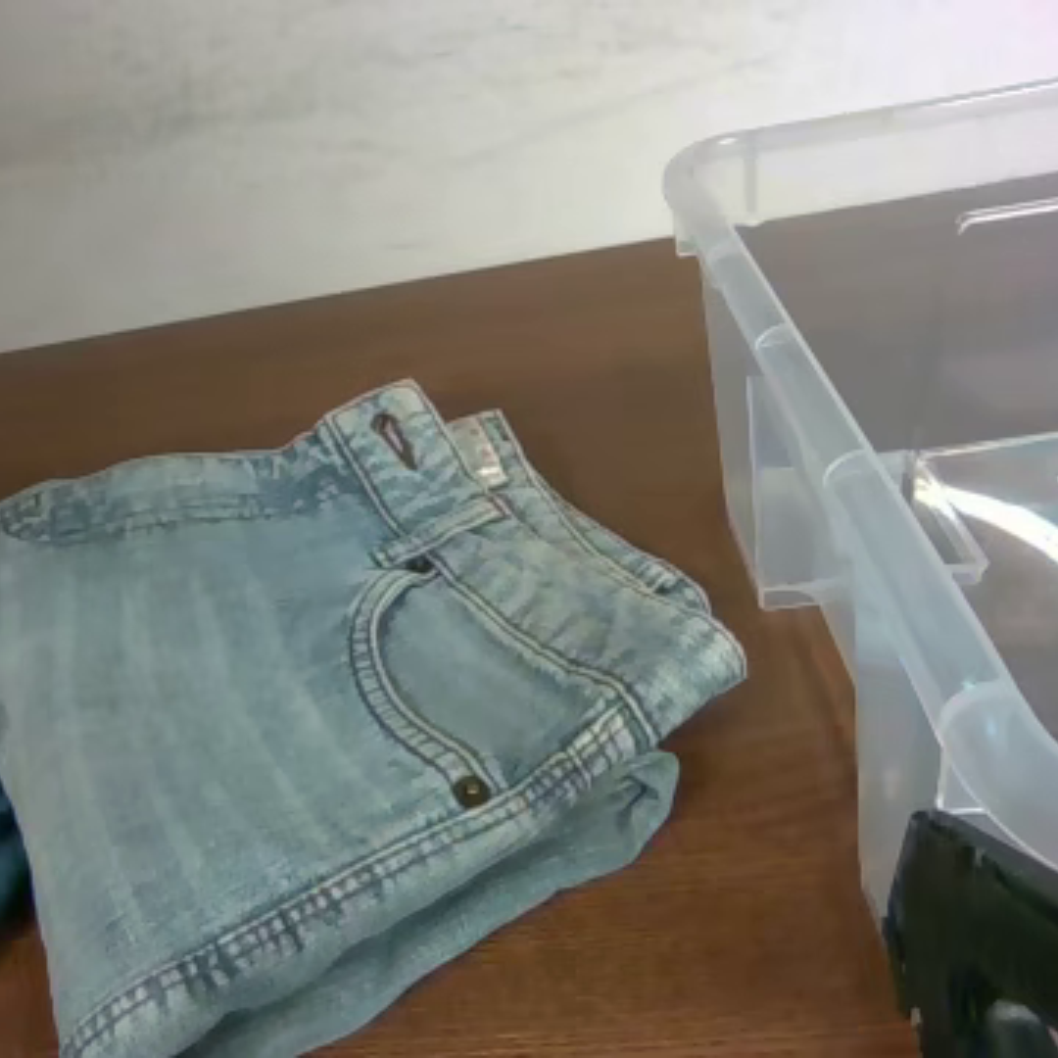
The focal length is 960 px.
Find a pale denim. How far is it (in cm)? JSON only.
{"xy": [339, 671], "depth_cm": 30.3}
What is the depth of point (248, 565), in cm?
34.7
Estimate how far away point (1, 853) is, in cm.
28.0
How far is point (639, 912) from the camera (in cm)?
25.6
